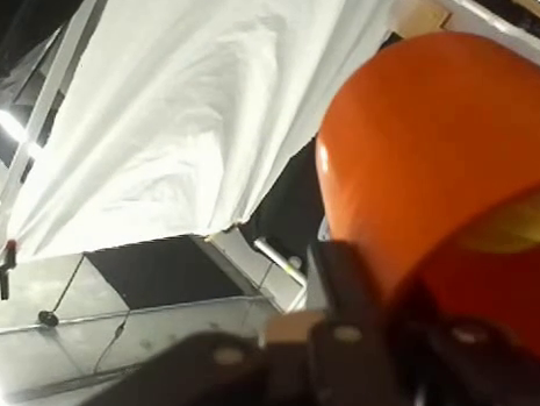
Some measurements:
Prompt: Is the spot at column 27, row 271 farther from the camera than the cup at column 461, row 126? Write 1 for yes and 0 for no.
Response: 1

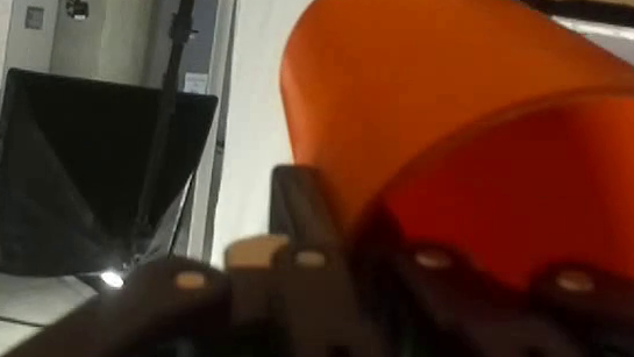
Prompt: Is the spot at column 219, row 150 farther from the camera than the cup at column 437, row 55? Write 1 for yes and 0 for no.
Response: 1

